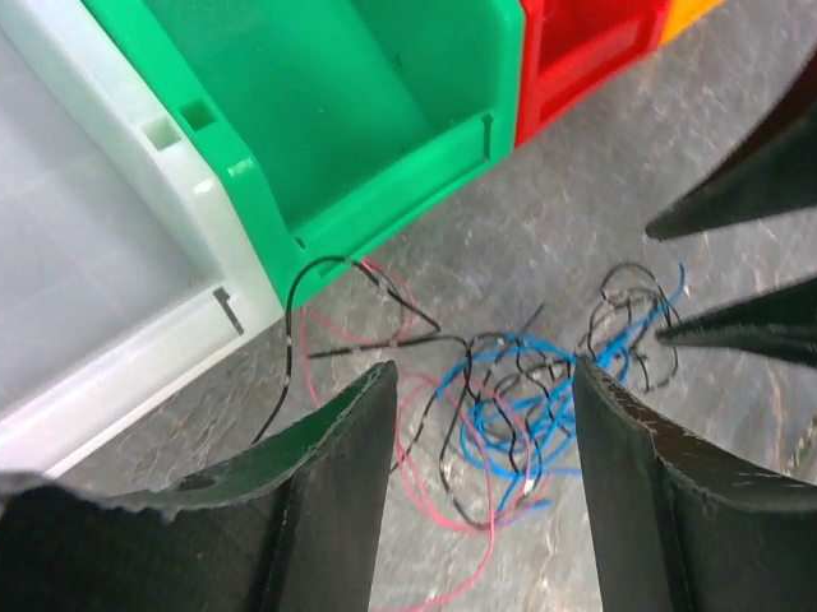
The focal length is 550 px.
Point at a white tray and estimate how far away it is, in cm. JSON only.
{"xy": [110, 292], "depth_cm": 19.1}
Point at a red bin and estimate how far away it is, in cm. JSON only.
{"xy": [584, 47], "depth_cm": 25.2}
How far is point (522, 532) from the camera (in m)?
0.27
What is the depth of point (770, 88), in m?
0.40
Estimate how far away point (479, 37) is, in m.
0.20
